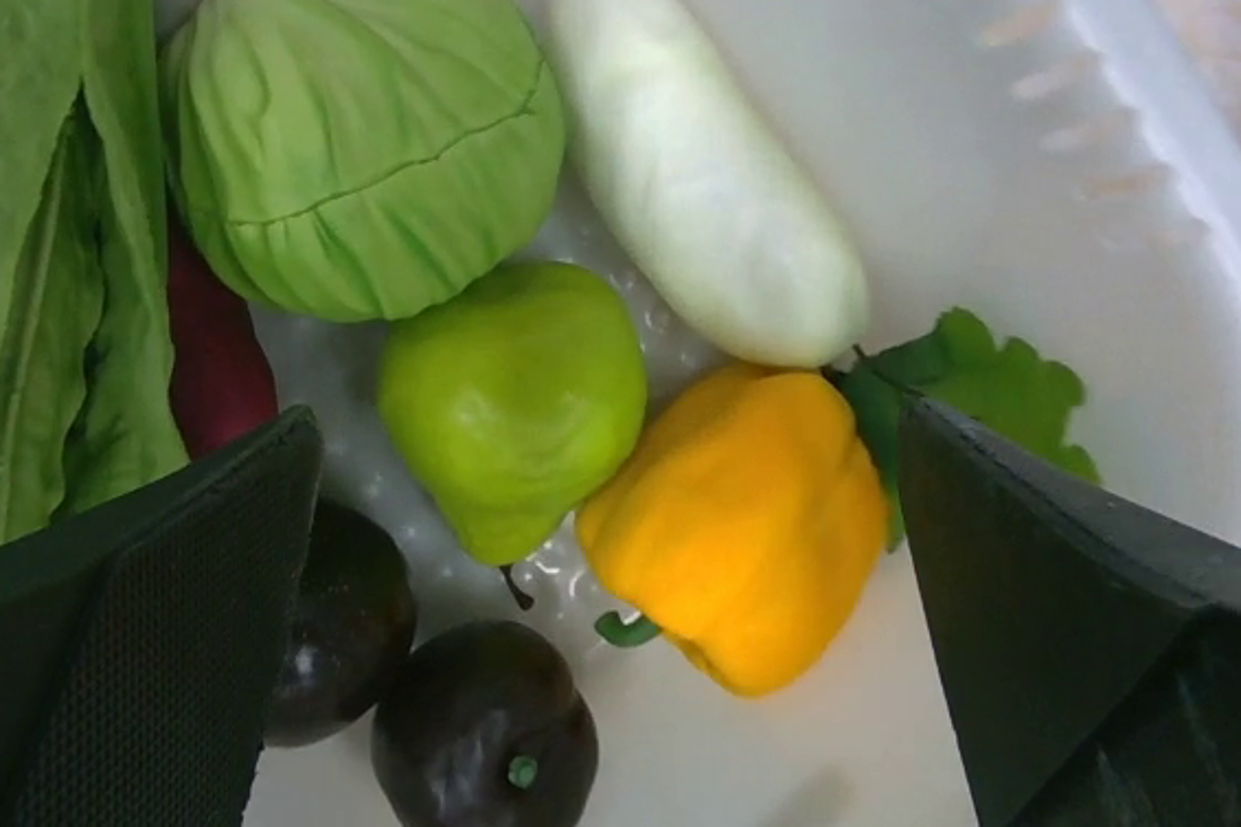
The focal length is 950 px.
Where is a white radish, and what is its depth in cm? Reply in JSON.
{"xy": [718, 213], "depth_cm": 24.6}
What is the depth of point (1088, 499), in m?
0.103
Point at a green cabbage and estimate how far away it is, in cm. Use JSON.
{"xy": [362, 93], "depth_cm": 19.5}
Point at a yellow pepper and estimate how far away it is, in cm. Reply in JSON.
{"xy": [731, 529], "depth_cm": 23.4}
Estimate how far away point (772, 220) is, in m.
0.249
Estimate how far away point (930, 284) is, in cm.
25.1
